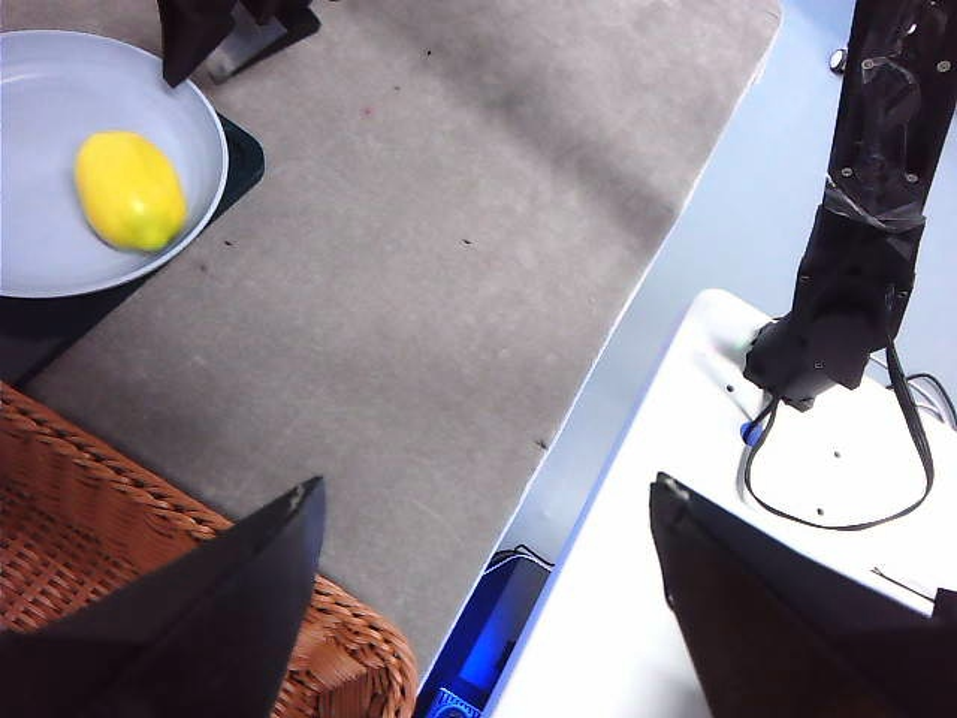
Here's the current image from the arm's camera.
Does a rightward nudge carry the lemon away from the centre or toward the centre of the image?
toward the centre
Suppose a grasp at the current spot misses the lemon. Seen from the camera, which side of the empty grasp is the lemon on, right or left?
left
The brown wicker basket @ [91, 522] would linger in the frame longest under a pan in which direction, right or left?
left
Does the part of the brown wicker basket @ [91, 522] lie within pixel columns width / 2 to width?
no
